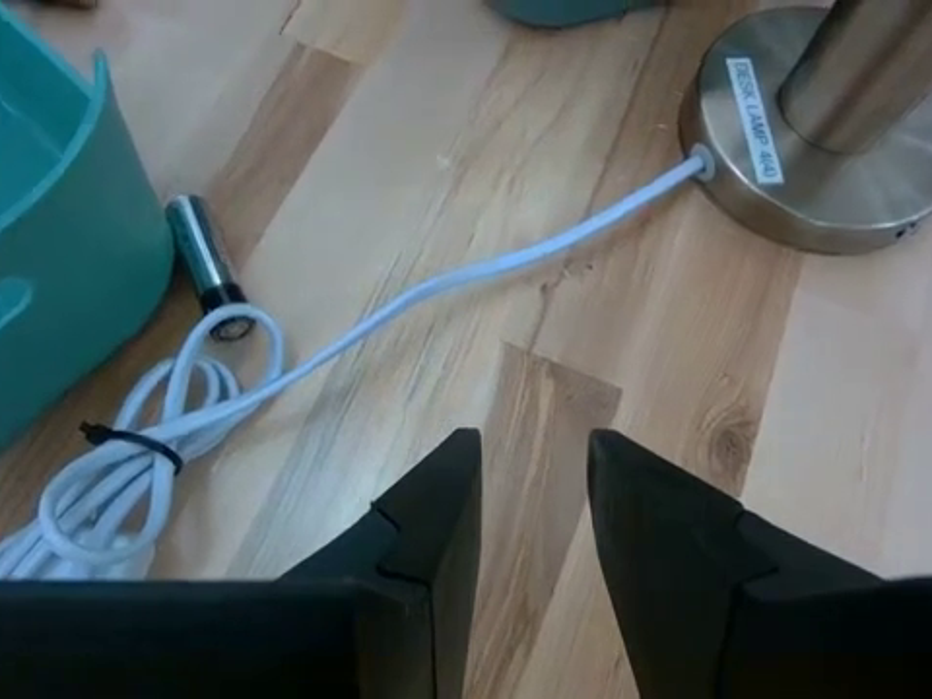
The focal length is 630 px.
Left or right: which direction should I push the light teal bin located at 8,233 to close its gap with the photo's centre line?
right
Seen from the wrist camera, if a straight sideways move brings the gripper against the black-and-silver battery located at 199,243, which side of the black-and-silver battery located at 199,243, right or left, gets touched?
right
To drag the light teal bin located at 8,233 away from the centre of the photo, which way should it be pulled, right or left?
left
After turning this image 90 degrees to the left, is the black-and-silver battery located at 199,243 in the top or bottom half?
bottom
